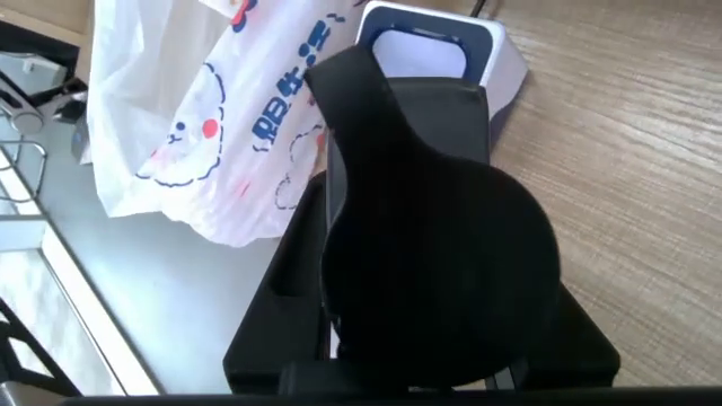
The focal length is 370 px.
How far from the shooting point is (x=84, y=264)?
2.199 metres

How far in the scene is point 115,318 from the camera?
1962 millimetres

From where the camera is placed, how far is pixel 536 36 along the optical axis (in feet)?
0.747

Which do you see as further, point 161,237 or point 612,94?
point 161,237

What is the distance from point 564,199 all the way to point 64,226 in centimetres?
299.5

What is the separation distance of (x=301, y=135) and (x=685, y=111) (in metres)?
0.242

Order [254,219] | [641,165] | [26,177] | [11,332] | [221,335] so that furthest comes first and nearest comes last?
[26,177] → [221,335] → [11,332] → [254,219] → [641,165]

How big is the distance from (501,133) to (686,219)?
0.105 meters

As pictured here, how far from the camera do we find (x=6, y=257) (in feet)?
8.245

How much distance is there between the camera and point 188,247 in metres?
1.661

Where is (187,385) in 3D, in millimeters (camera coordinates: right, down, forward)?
(-767, 813, 1600)

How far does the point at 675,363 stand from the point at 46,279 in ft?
10.363

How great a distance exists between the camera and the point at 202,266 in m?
1.599

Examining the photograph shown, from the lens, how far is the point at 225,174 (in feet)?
0.894

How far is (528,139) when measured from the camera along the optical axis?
0.227 m

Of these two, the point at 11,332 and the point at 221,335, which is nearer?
the point at 11,332

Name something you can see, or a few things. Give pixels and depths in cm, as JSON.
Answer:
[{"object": "scanner", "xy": [434, 45], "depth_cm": 21.4}]

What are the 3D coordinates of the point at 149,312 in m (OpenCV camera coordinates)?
(-1.047, 0.554, 1.792)
